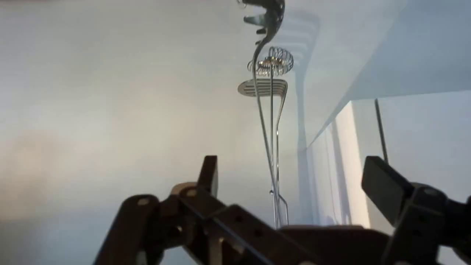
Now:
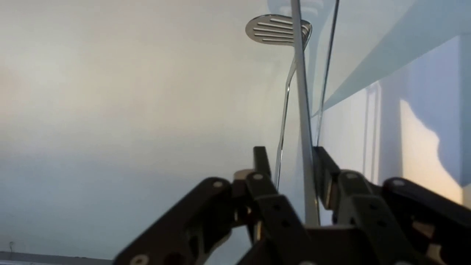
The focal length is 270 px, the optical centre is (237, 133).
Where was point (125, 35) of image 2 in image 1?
[148, 102]
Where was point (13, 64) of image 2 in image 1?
[64, 136]
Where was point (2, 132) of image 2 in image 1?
[58, 191]
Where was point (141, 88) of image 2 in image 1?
[163, 143]
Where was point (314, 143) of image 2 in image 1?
[310, 172]
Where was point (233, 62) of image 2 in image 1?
[235, 112]
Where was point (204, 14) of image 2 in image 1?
[207, 77]
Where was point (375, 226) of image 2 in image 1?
on the gripper
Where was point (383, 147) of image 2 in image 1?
[338, 173]
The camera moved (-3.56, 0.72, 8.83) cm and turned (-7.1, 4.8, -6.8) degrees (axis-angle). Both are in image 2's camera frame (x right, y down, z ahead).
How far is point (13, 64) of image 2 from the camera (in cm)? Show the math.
In image 1: (64, 136)
Lens distortion: small
Corrected for the turn = (64, 136) rotated by (7.1, -4.8, 6.8) degrees = (31, 78)
Shift in x = 31 − 13 = 18 px
Pixels from centre = 31 − 237 = -206 px
Depth = (focal length × move right − pixels from centre × move ahead) / shift = (270 × (-3.56) − (-206) × 8.83) / 18 = (-961.2 − (-1818.98)) / 18 = 857.78 / 18 = 47.7 cm
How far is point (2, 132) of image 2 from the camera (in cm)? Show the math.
In image 1: (58, 191)
Lens distortion: small
Corrected for the turn = (58, 191) rotated by (7.1, -4.8, 6.8) degrees = (22, 135)
Shift in x = 22 − 2 = 20 px
Pixels from centre = 22 − 237 = -215 px
Depth = (focal length × move right − pixels from centre × move ahead) / shift = (270 × (-3.56) − (-215) × 8.83) / 20 = (-961.2 − (-1898.45)) / 20 = 937.25 / 20 = 46.9 cm
